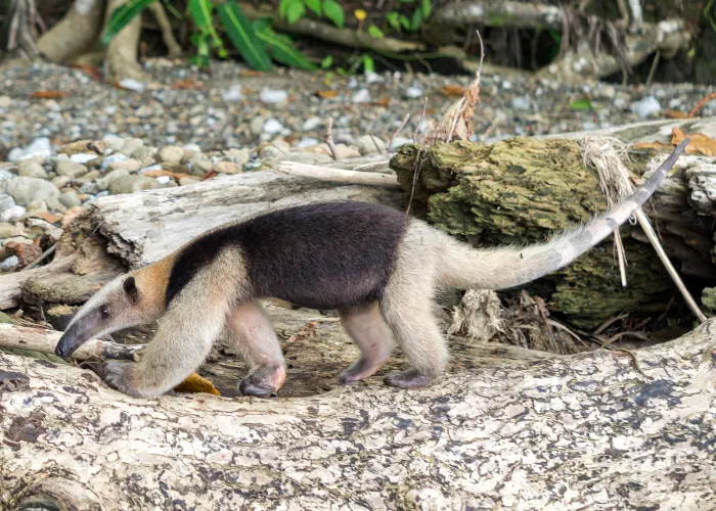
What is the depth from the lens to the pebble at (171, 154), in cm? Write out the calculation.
Edges: (158, 154), (184, 154)
Actual span across the view ≈ 28.5 cm
Apparent span = 184 - 158 = 26 px
Focal length ≈ 820 px
Depth = focal length · actual span / apparent span = 820 · 28.5 / 26 = 898.8 cm
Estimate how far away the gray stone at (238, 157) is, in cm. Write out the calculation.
Edges: (225, 156), (249, 156)
Actual span across the view ≈ 27.4 cm
Apparent span = 249 - 225 = 24 px
Depth = focal length · actual span / apparent span = 820 · 27.4 / 24 = 936.2 cm
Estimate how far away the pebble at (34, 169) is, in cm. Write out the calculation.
Edges: (18, 170), (47, 173)
Actual span across the view ≈ 30.5 cm
Apparent span = √((47 - 18)² + (173 - 170)²) = 29 px
Depth = focal length · actual span / apparent span = 820 · 30.5 / 29 = 862.4 cm
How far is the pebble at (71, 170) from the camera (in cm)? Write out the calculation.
Edges: (55, 165), (86, 172)
Actual span across the view ≈ 34.0 cm
Apparent span = √((86 - 55)² + (172 - 165)²) = 32 px
Depth = focal length · actual span / apparent span = 820 · 34.0 / 32 = 871.2 cm
